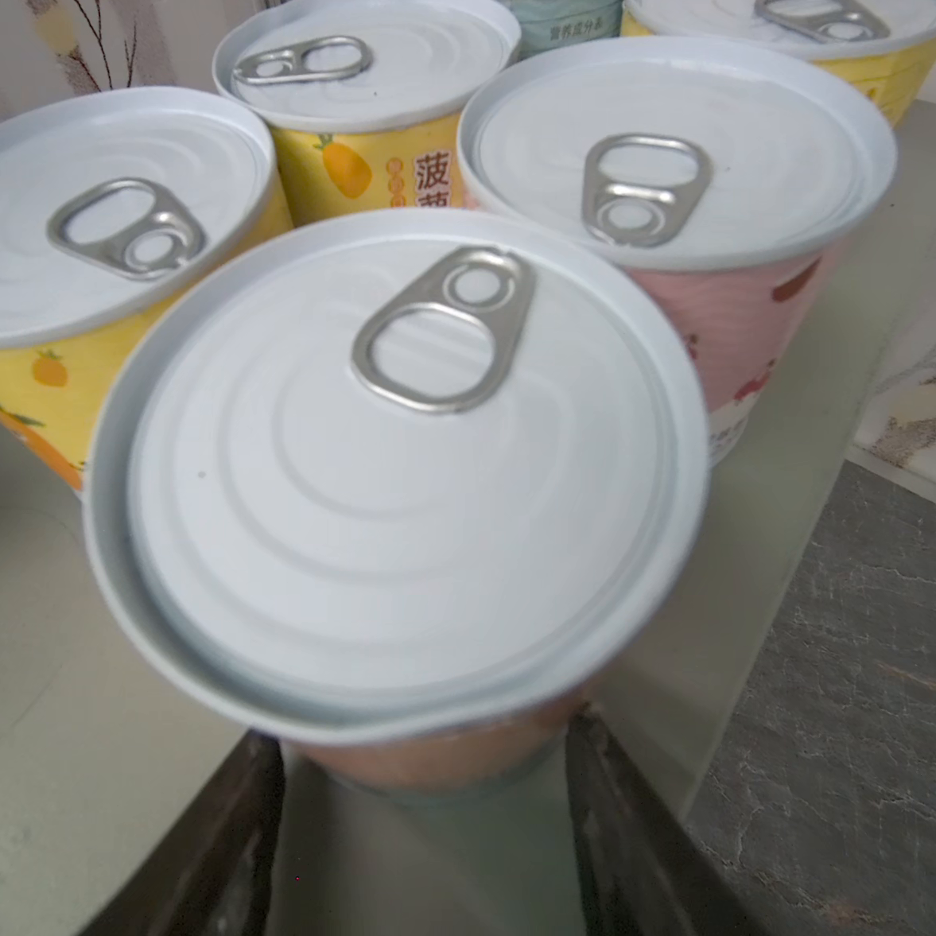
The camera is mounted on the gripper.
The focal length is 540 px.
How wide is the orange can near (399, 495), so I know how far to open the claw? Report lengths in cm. 7.7 cm.
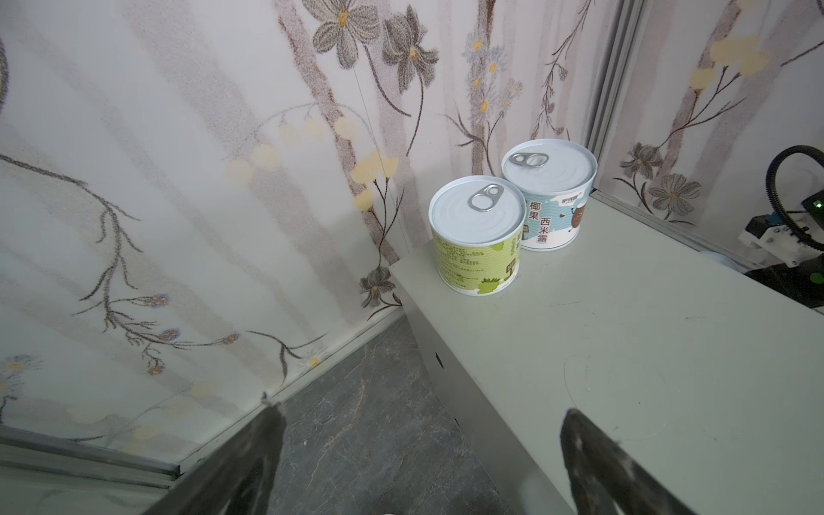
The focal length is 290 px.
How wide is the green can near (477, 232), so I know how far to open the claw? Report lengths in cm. 6.4 cm.
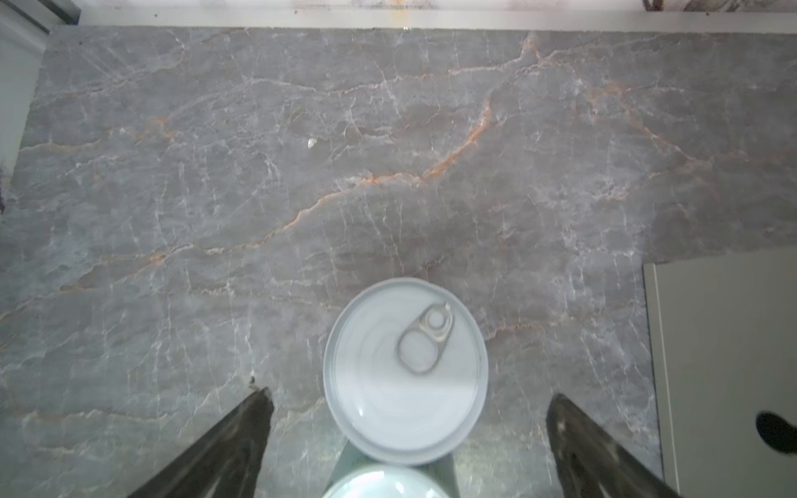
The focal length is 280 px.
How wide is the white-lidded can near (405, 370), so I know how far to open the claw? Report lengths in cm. 7.5 cm.
